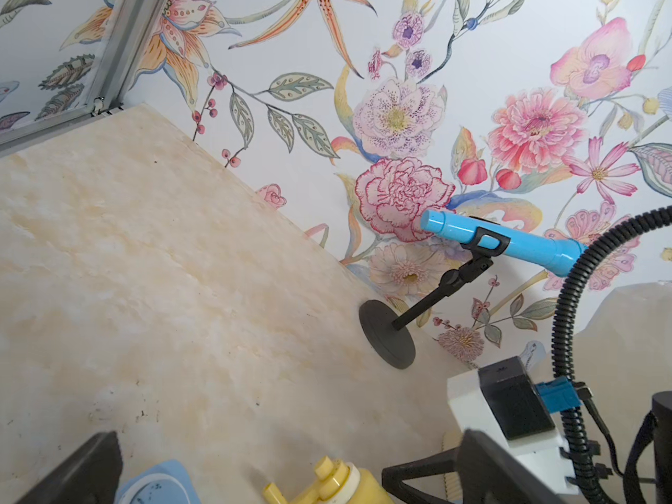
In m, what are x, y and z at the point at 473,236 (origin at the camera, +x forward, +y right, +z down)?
(0.469, 0.169, -0.018)

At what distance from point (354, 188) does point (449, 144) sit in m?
0.148

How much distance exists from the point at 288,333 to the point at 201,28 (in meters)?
0.402

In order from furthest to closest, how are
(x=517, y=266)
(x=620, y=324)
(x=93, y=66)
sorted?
1. (x=517, y=266)
2. (x=93, y=66)
3. (x=620, y=324)

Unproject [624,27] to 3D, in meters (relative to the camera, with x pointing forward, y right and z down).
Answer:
(0.472, 0.341, -0.252)

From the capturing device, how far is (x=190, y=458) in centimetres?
24.8

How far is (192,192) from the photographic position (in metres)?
0.452

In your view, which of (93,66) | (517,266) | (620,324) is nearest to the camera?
(620,324)

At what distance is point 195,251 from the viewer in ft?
1.269

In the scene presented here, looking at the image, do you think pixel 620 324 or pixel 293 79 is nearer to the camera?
pixel 620 324

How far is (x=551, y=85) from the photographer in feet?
1.642

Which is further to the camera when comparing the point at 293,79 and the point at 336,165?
the point at 336,165

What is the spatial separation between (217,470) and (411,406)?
31.9 cm

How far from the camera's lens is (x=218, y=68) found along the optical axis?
1.600 ft

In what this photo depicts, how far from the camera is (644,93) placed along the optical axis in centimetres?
50.6

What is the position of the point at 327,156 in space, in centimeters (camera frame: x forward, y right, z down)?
(54.6, -1.7, -13.7)

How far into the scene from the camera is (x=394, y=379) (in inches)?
20.43

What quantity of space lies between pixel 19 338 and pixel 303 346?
27.6cm

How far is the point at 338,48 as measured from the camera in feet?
1.570

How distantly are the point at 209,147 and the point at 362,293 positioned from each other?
341 millimetres

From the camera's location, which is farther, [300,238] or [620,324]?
[300,238]

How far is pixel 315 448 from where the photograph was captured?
0.339 metres

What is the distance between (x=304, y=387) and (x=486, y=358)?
1.586ft
